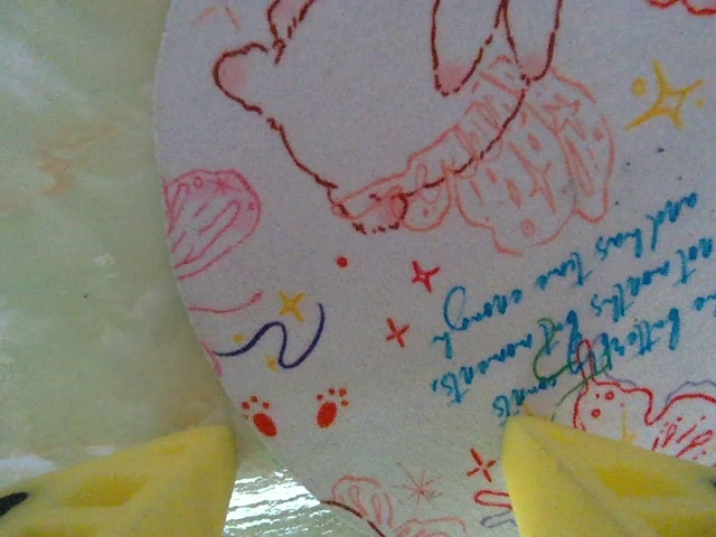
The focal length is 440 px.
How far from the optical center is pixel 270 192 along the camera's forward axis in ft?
0.265

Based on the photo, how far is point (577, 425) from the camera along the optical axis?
9.5cm

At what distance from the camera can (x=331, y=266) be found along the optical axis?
0.084 m

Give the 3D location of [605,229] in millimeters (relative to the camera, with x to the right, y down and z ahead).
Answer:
(49, -8, 86)

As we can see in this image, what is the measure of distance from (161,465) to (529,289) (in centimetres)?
7.4

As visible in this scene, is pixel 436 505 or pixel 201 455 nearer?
pixel 201 455

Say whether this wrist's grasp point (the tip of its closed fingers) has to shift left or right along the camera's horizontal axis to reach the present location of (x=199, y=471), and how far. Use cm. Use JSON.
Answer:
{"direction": "left", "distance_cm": 3.0}

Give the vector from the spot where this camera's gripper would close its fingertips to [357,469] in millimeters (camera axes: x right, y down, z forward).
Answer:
(-3, 7, 2)

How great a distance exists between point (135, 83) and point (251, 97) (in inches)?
0.81

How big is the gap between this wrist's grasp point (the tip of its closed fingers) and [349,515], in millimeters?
20

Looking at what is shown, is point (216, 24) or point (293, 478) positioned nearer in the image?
point (216, 24)

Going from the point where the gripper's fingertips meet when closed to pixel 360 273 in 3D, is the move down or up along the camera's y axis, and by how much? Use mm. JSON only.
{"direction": "up", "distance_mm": 36}

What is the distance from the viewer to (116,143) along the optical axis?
7.9 cm

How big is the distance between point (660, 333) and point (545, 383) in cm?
2.6

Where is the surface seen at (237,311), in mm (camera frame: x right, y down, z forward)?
(-24, 8, 85)

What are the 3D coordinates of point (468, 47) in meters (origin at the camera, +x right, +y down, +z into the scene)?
(0.019, -0.039, 0.077)

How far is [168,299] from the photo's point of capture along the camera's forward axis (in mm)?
85

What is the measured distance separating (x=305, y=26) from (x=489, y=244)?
52mm

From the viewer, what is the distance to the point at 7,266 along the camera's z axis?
8.3cm

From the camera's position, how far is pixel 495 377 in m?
0.091

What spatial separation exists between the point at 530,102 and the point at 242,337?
0.071 meters

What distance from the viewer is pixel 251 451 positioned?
3.71 inches

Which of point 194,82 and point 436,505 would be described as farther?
point 436,505

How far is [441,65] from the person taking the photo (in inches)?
3.04
